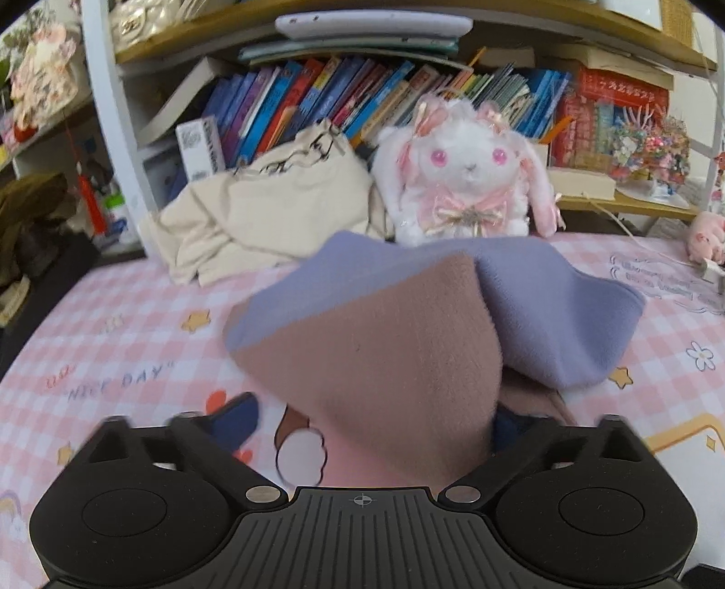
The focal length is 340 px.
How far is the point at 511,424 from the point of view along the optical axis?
0.101 metres

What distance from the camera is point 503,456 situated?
72 mm

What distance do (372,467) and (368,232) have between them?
270 mm

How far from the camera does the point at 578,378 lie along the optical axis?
194mm

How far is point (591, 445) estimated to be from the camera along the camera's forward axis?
0.070 metres

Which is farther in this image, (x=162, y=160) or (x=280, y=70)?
(x=162, y=160)

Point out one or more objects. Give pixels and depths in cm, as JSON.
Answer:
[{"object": "white bunny plush", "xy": [468, 179], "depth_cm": 32.4}, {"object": "cream tote bag", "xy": [272, 208], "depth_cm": 40.4}, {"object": "bookshelf", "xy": [363, 88], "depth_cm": 40.2}]

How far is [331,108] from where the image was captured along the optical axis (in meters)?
0.426

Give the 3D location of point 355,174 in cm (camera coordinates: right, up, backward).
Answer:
(-0.9, 14.6, -39.6)

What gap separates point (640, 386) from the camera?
0.670ft

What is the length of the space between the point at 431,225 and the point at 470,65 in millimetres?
260

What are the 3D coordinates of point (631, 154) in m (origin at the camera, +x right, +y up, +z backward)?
(0.422, 0.228, -0.379)

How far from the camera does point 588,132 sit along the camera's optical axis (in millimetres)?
392

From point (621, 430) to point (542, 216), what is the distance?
0.339m

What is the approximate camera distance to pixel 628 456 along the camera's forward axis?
6.4 centimetres

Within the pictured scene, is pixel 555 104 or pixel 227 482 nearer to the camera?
pixel 227 482

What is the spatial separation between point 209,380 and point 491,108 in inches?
15.41

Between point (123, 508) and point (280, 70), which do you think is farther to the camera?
point (280, 70)
